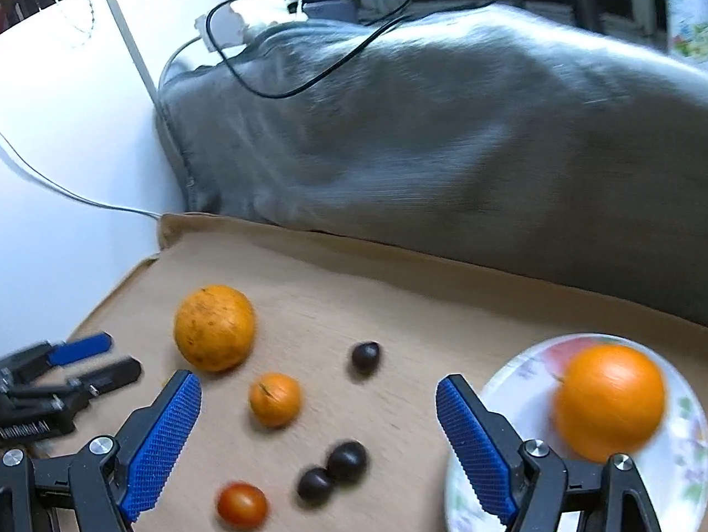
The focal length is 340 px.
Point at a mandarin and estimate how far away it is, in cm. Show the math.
Location: (275, 399)
Endpoints: (248, 401), (303, 401)
Span in pixels = 303 - 248 = 55 px
True span ≈ 3.7 cm
Distance = focal length · true span / span in pixels = 340 · 3.7 / 55 = 22.9 cm
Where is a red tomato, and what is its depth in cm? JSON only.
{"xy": [242, 506], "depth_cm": 16.8}
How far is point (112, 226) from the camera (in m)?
0.377
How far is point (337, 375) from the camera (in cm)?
24.2
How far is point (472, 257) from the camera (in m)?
0.238
